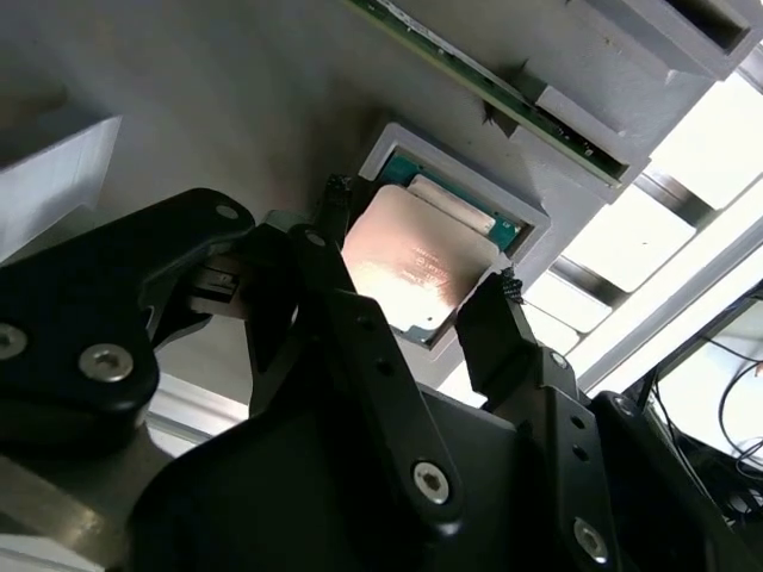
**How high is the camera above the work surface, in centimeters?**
14.0 centimeters.

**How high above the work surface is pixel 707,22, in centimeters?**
1.8 centimeters.

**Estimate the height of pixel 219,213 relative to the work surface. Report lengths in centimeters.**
4.7 centimeters.

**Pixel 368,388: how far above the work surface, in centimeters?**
8.6 centimeters.

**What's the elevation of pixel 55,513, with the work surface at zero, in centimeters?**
10.8 centimeters.

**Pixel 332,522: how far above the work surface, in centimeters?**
10.6 centimeters.

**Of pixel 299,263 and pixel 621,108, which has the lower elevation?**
Pixel 621,108.

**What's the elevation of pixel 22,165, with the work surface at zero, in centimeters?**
3.8 centimeters.

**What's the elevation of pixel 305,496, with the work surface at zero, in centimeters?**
10.3 centimeters.

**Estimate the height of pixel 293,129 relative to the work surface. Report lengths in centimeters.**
0.0 centimeters.

